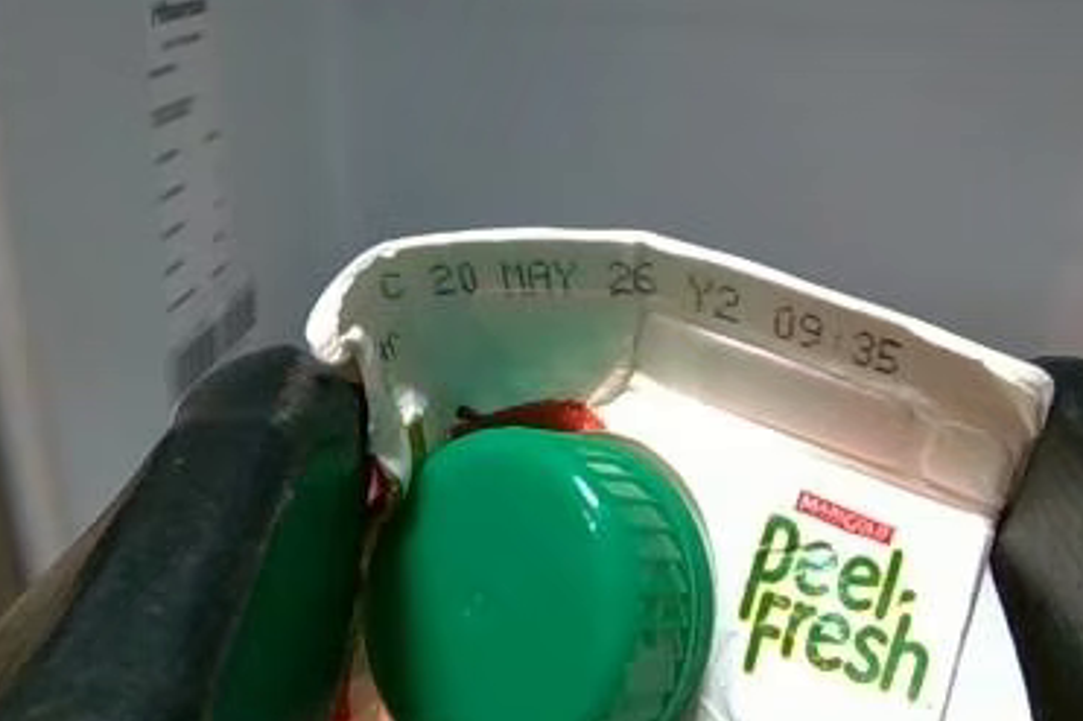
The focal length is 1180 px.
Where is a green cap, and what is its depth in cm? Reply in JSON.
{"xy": [538, 588], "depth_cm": 8.4}
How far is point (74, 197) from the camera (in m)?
0.266
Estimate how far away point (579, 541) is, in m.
0.083
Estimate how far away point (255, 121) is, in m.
0.359
